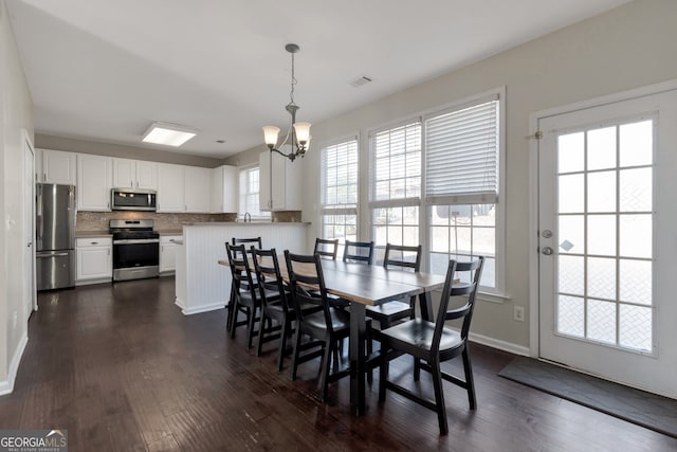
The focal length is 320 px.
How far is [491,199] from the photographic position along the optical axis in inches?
117

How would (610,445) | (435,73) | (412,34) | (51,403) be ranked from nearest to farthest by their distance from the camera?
(610,445), (51,403), (412,34), (435,73)

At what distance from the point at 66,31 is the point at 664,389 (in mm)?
5054

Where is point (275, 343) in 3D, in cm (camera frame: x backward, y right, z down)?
(-307, -60, 111)

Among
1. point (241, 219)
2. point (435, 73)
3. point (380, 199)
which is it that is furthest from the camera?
point (241, 219)

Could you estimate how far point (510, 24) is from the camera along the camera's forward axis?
8.25ft

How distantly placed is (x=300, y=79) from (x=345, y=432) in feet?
10.5

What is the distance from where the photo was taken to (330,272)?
2750mm

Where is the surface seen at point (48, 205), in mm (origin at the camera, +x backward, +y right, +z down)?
(-4957, -4442, -307)

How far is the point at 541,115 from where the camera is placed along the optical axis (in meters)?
2.66

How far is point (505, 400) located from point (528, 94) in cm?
239

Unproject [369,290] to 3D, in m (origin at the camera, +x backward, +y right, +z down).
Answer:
(-2.04, 0.20, 0.41)

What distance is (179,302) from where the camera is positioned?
14.2 ft

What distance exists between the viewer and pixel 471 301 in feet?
6.34

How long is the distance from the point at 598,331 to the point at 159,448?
2.96 metres

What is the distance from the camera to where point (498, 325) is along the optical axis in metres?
2.94

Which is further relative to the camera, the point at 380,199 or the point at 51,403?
the point at 380,199

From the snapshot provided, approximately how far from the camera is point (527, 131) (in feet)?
9.00

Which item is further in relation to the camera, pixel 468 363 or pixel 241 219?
pixel 241 219

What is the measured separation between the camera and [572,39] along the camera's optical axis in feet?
8.20

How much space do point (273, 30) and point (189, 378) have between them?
274cm

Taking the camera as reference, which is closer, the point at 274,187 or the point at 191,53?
the point at 191,53

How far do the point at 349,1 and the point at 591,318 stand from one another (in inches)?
115
